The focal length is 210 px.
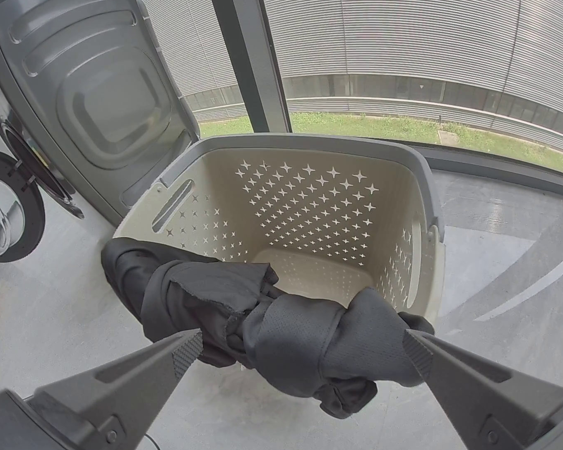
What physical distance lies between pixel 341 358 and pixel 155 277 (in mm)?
198

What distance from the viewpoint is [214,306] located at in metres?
0.190

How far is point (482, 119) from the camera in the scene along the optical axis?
1.682 ft

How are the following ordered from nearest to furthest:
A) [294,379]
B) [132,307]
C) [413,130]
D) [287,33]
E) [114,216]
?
[294,379] < [132,307] < [114,216] < [287,33] < [413,130]

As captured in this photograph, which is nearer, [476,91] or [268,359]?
[268,359]

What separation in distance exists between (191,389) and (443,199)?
91.9 centimetres

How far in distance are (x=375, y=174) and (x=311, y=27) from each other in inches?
23.49

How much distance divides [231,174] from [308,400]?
1.610ft

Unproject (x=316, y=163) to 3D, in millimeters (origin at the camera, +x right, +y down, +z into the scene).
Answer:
(55, -95, 325)

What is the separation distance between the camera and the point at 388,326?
0.125 m

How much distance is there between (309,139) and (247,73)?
18.02 inches

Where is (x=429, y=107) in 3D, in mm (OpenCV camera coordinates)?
(502, -406, 582)

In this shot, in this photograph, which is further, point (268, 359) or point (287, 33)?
point (287, 33)

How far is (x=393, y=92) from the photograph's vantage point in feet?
1.955

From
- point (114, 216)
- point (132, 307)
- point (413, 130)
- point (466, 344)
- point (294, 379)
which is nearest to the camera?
point (294, 379)

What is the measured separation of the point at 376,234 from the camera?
368 millimetres

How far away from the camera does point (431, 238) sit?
0.174m

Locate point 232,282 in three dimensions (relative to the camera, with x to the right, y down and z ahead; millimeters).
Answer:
(-50, 59, 214)

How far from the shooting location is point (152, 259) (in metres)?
0.248

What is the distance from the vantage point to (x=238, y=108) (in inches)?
32.79

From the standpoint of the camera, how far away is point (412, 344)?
0.085 m

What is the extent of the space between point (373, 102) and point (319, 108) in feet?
0.666
